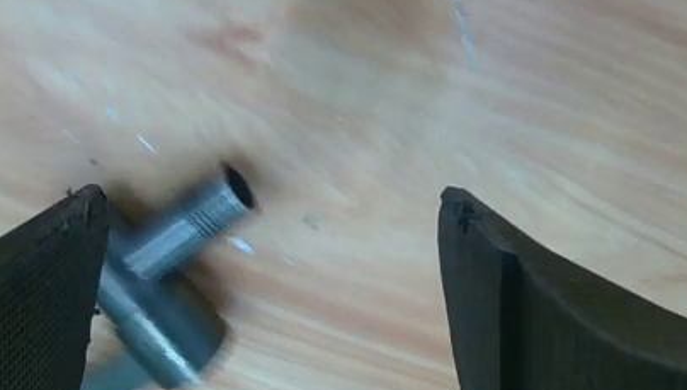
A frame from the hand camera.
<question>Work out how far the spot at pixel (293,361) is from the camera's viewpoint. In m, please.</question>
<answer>Roughly 0.270 metres</answer>
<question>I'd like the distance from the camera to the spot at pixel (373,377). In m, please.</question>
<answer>Roughly 0.273 metres</answer>
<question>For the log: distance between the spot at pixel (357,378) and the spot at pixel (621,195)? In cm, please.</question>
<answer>Roughly 11.2 centimetres</answer>
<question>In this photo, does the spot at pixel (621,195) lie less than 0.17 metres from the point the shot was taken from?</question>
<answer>No</answer>
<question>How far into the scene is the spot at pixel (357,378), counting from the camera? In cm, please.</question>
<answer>Roughly 27.4 centimetres</answer>
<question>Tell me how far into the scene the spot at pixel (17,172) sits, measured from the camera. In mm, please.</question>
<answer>Roughly 237 millimetres</answer>
